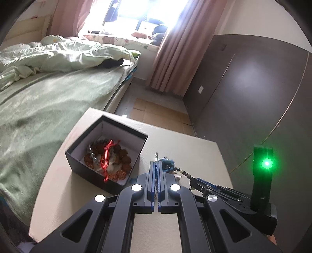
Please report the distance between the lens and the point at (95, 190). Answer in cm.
16.7 centimeters

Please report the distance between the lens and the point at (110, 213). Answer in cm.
6.0 centimeters

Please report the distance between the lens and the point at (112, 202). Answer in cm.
6.8 centimeters

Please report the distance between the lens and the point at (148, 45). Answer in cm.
131.7 centimeters

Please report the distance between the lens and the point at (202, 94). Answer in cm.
125.5 centimeters

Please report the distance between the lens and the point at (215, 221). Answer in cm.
4.5 centimeters

